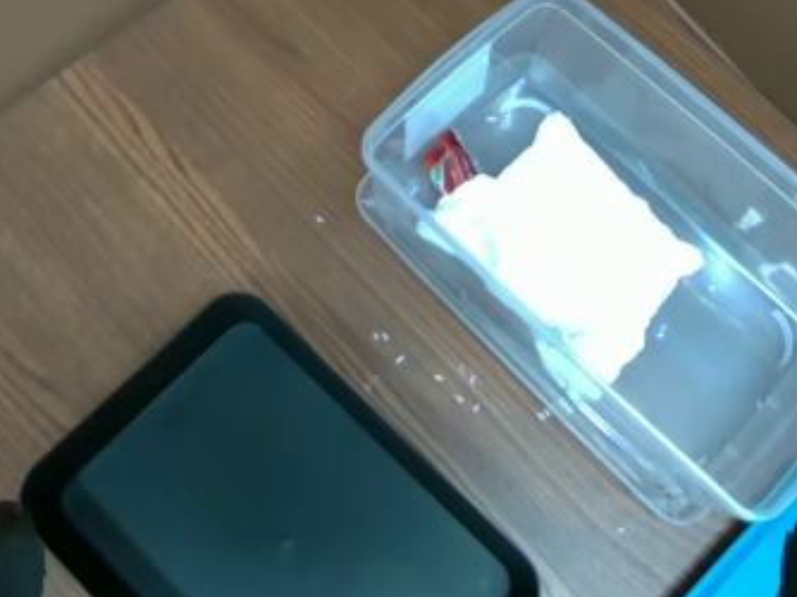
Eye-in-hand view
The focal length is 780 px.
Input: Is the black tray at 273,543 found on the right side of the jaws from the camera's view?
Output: Nope
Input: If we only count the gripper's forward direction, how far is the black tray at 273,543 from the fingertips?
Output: 288 mm.
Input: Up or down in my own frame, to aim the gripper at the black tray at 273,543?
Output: Down.
